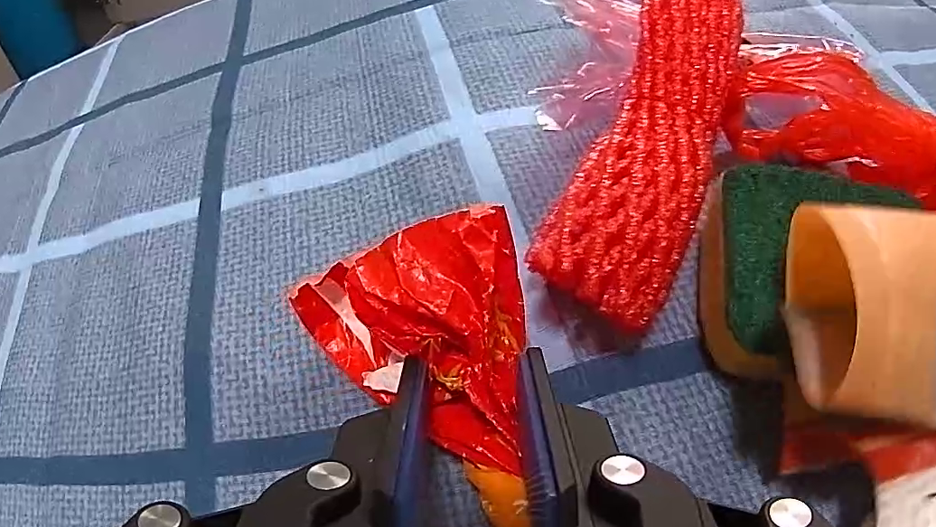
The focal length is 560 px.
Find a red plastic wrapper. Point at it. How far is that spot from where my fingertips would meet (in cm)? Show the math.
Where the fingertips would meet: at (465, 376), depth: about 13.1 cm
Red plastic wrapper: at (439, 295), depth: about 12.1 cm
Ahead = object depth - fingertip depth = 12.1 - 13.1 = -1.0 cm
Right of the fingertips: about -0.6 cm
Down from the fingertips: about -2.1 cm
Straight-line distance = sqrt(ahead^2 + right^2 + down^2) = sqrt((-1.0)^2 + (-0.6)^2 + (-2.1)^2) = 2.4 cm
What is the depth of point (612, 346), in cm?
14.2
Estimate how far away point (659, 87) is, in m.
0.143
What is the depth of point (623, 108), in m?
0.144
